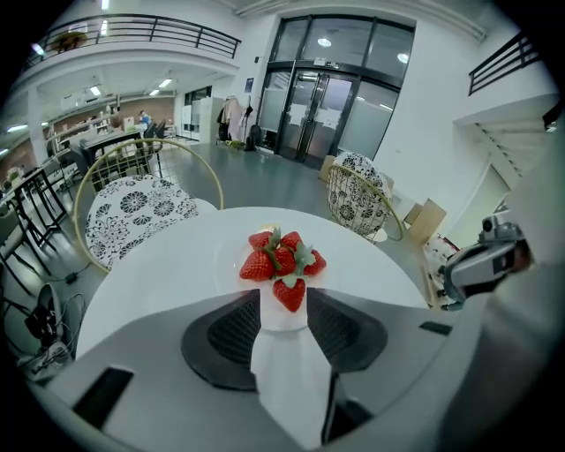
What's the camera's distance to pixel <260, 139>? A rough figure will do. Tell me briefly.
The depth is 3.6m.
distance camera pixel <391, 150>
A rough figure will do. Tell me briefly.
2.0m or so.
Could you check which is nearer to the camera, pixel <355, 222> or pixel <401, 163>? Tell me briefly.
Looks like pixel <355, 222>.
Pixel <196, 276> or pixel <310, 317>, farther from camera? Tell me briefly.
Pixel <196, 276> is more distant.
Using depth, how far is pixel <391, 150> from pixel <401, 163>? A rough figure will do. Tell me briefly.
0.3m or so.
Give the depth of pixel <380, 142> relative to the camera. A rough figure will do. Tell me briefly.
About 2.3m.
